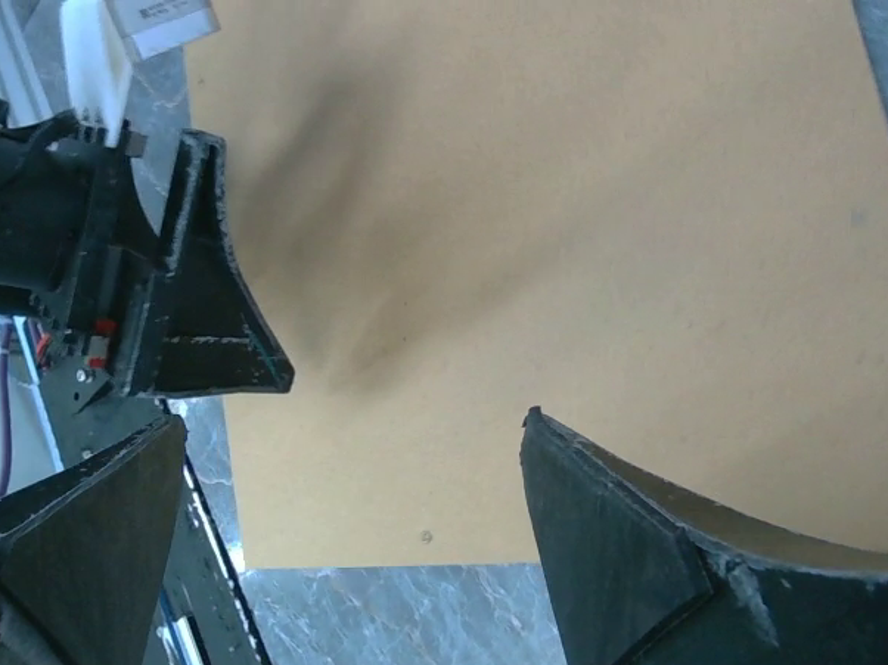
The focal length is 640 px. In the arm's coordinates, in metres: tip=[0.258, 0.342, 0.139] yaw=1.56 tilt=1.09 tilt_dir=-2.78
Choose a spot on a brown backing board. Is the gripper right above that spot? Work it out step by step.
Brown backing board: at (571, 213)
Spot straight below the gripper: (539, 419)
Offset right in the picture ≈ 0.016 m
Offset up in the picture ≈ 0.080 m
Picture right, in the arm's axes = (cos(yaw), sin(yaw)) = (cos(1.56), sin(1.56)) = (0.011, 1.000)
Picture up, in the arm's axes = (-sin(yaw), cos(yaw)) = (-1.000, 0.011)
Move = offset right × picture right + offset up × picture up = 0.016 × (0.011, 1.000) + 0.080 × (-1.000, 0.011) = (-0.080, 0.017) m
New position = tip + move = (0.258, 0.342) + (-0.080, 0.017) = (0.178, 0.359) m
Distance to move = √((-0.080)² + 0.017²) = 0.082 m
Lined up (within 0.02 m)? 0.082 ≥ 0.02, so no
